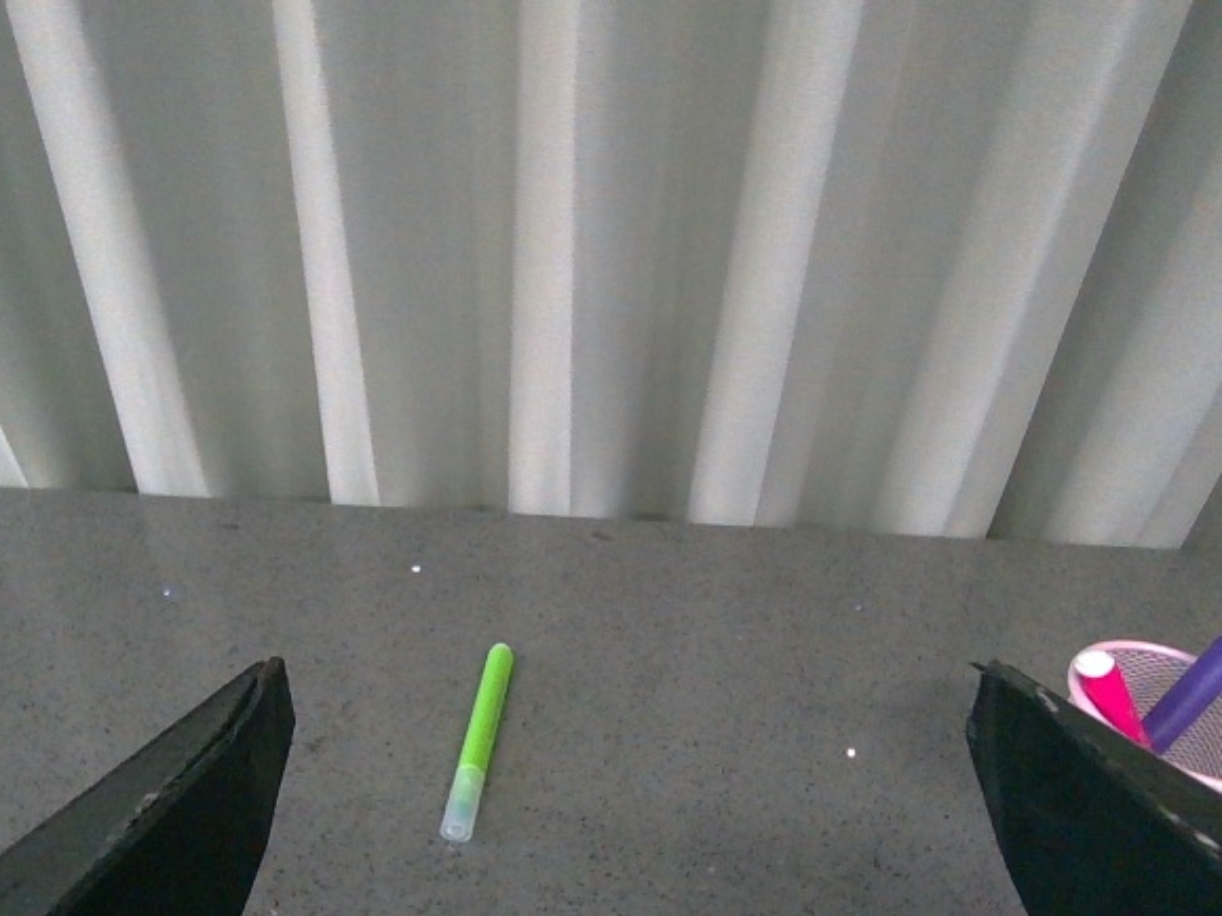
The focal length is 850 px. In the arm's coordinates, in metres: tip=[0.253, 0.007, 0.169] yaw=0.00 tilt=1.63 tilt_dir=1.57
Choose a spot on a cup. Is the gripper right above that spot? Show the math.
Cup: pixel (1149, 676)
Where the gripper would land: below the picture
Gap right in the picture ≈ 0.294 m
Gap up in the picture ≈ 0.252 m
Picture right, in the arm's axes = (cos(yaw), sin(yaw)) = (cos(0.00), sin(0.00)) = (1.000, 0.000)
Picture up, in the arm's axes = (-sin(yaw), cos(yaw)) = (0.000, 1.000)
Move = gap right × picture right + gap up × picture up = 0.294 × (1.000, 0.000) + 0.252 × (0.000, 1.000) = (0.294, 0.252) m
New position = tip + move = (0.253, 0.007) + (0.294, 0.252) = (0.547, 0.259) m
Length of the move = √(0.294² + 0.252²) = 0.387 m
Lined up (within 0.02 m)? 0.387 ≥ 0.02, so no
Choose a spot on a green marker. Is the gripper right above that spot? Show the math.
Green marker: pixel (478, 739)
Where the gripper would land: below the picture
Gap right in the picture ≈ -0.040 m
Gap up in the picture ≈ 0.275 m
Picture right, in the arm's axes = (cos(yaw), sin(yaw)) = (cos(0.00), sin(0.00)) = (1.000, 0.000)
Picture up, in the arm's axes = (-sin(yaw), cos(yaw)) = (0.000, 1.000)
Move = gap right × picture right + gap up × picture up = -0.040 × (1.000, 0.000) + 0.275 × (0.000, 1.000) = (-0.040, 0.275) m
New position = tip + move = (0.253, 0.007) + (-0.040, 0.275) = (0.213, 0.282) m
Length of the move = √((-0.040)² + 0.275²) = 0.278 m
Lined up (within 0.02 m)? 0.278 ≥ 0.02, so no
